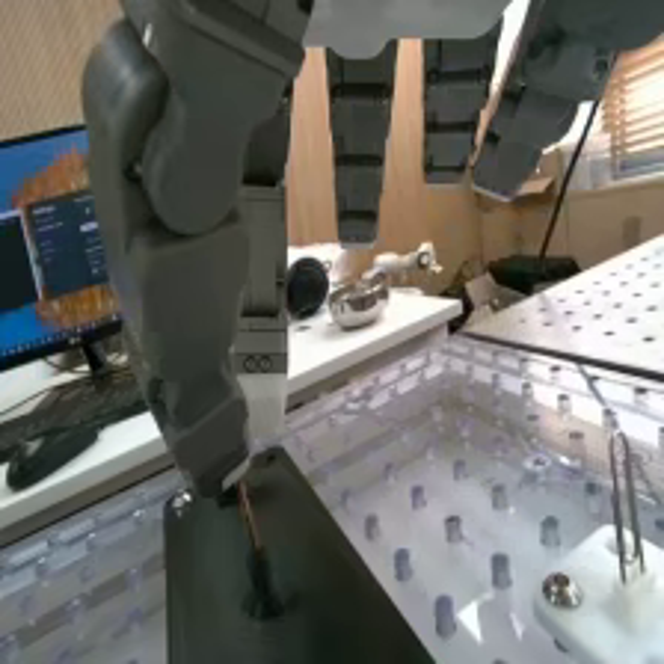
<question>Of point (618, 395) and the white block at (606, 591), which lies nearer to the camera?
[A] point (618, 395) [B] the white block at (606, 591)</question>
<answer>[B]</answer>
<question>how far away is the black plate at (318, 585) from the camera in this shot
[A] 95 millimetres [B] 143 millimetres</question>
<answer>[B]</answer>
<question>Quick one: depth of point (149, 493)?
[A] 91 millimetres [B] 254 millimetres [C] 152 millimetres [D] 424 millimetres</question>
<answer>[B]</answer>
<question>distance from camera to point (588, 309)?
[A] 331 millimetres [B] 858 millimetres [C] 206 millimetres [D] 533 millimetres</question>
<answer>[A]</answer>
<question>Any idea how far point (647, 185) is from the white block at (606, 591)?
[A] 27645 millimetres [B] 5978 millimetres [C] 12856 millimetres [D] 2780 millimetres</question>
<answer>[D]</answer>
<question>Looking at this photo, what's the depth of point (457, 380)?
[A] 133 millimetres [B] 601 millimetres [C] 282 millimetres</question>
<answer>[C]</answer>
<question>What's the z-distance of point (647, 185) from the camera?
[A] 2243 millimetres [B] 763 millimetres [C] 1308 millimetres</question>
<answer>[A]</answer>
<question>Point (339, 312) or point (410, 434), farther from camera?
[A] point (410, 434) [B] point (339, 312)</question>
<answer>[B]</answer>
